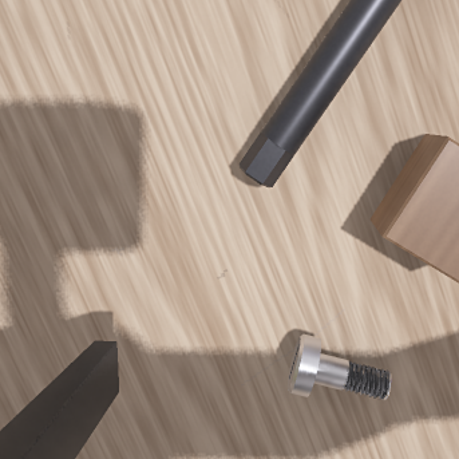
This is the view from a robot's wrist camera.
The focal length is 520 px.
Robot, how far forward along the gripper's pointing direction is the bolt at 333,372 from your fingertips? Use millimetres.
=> About 17 mm, forward only.
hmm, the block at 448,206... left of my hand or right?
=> Right for the block at 448,206.
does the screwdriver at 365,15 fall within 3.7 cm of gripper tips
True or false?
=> false
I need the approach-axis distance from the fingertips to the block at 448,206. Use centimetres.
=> 0.6 cm.
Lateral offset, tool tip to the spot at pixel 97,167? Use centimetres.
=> Just about 6.7 cm to the left.
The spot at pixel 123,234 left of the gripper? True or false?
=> true
